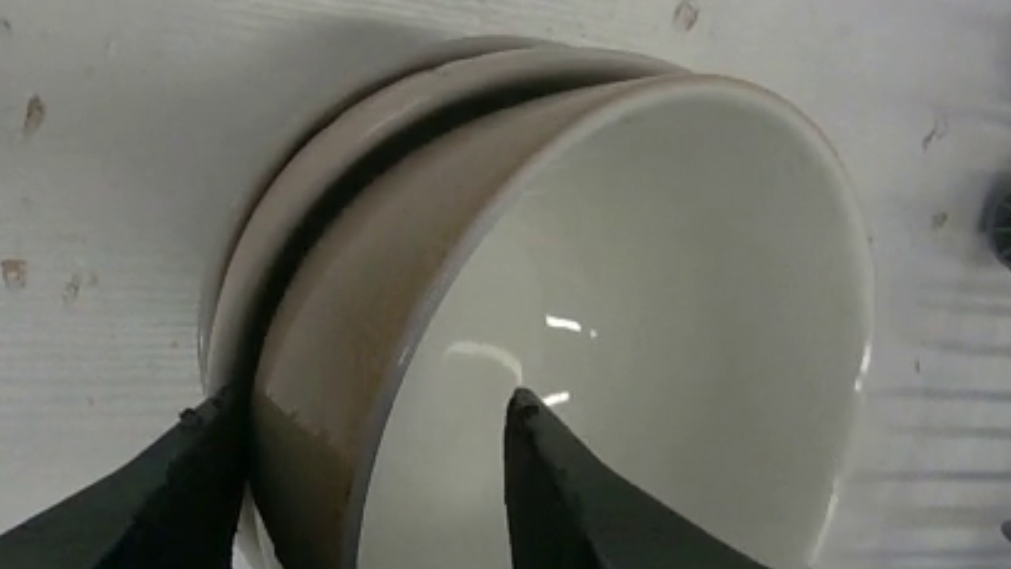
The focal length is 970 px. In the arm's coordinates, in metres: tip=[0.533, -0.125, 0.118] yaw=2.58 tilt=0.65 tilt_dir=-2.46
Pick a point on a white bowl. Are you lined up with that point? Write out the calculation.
White bowl: pixel (641, 251)
Where the gripper would land if lowered vertically: (283, 298)
Error right in the picture: about 0.061 m
Error up in the picture: about 0.024 m
Picture right, in the arm's axes = (cos(yaw), sin(yaw)) = (cos(2.58), sin(2.58)) = (-0.846, 0.533)
Picture up, in the arm's axes = (-sin(yaw), cos(yaw)) = (-0.533, -0.846)
Move = error right * picture right + error up * picture up = 0.061 * (-0.846, 0.533) + 0.024 * (-0.533, -0.846) = (-0.064, 0.012) m
Goal = tip + move = (0.533, -0.125) + (-0.064, 0.012) = (0.469, -0.113) m
Length of the move = sqrt((-0.064)^2 + 0.012^2) = 0.065 m
Lined up (within 0.02 m)? 0.065 >= 0.02, so no
